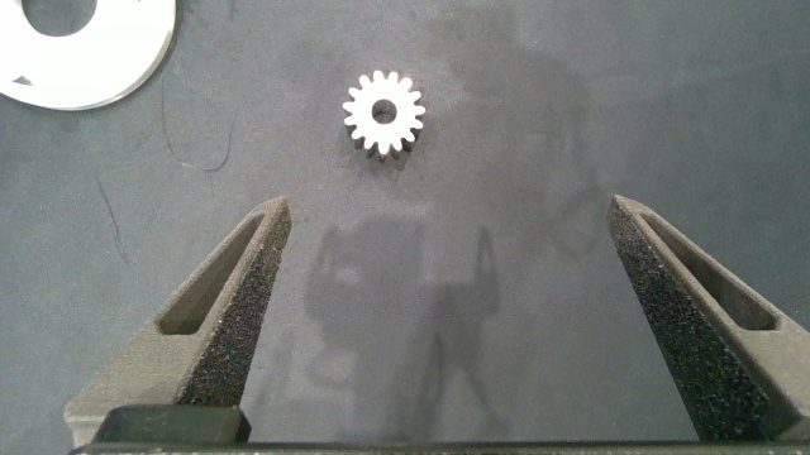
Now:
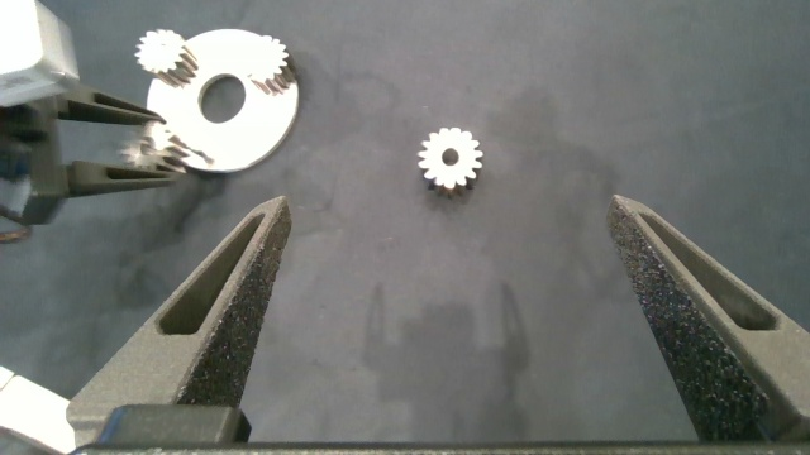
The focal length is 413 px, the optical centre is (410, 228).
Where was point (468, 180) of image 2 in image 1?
[406, 143]
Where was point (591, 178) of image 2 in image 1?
[554, 145]
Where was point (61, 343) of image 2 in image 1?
out of view
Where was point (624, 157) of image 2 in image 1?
[594, 120]
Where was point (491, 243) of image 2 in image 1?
[431, 219]
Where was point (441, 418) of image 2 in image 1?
[363, 421]
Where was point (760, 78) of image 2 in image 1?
[755, 33]
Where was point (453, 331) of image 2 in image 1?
[381, 324]
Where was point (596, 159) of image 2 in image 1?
[562, 121]
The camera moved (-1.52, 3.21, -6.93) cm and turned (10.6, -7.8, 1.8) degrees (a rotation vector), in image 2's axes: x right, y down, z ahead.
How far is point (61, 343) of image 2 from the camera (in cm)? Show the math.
Match in image 1: out of view, so can't triangulate
Depth by eye: about 35.7 cm
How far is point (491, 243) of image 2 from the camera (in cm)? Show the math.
Match in image 1: (431, 219)
Lens distortion: small
Corrected for the turn = (431, 219) rotated by (-10.6, 7.8, -1.8) degrees = (490, 295)
Shift in y = 295 - 243 = 52 px
Pixels from centre = 295 - 228 = 67 px
Depth = (focal length * move down - pixels from centre * move ahead) / shift = (413 * 3.21 - 67 * (-6.93)) / 52 = (1325.73 - (-464.31)) / 52 = 1790.04 / 52 = 34.4 cm
